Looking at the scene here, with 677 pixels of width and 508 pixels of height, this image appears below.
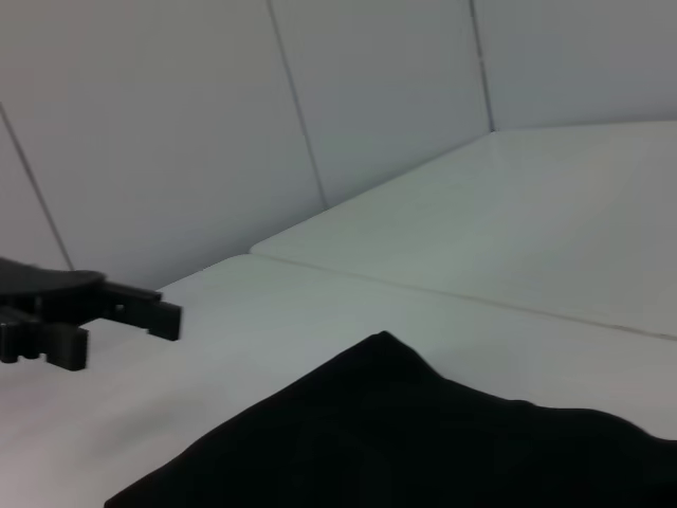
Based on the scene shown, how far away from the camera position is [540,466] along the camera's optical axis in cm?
35.3

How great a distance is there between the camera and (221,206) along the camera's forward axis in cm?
93.4

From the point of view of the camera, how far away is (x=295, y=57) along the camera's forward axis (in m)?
0.98

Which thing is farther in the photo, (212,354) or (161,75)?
(161,75)

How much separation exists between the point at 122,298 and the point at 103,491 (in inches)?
5.17

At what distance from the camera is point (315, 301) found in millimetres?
671

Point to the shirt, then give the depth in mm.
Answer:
[423, 446], 394 mm

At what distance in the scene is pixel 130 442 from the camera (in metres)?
0.49

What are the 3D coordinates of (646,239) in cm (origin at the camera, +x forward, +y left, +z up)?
(60.6, -28.2, 1.5)

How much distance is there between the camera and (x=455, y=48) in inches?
45.93

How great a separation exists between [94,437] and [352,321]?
23.8cm

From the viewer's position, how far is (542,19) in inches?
42.40

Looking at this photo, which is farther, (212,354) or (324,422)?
(212,354)

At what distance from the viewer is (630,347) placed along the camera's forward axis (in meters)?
0.44

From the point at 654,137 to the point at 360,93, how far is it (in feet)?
1.48

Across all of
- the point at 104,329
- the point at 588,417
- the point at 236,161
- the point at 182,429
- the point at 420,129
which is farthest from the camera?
the point at 420,129

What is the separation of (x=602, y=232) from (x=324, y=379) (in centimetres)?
33.8

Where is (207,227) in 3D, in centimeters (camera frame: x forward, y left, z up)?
(92.4, 19.9, 4.1)
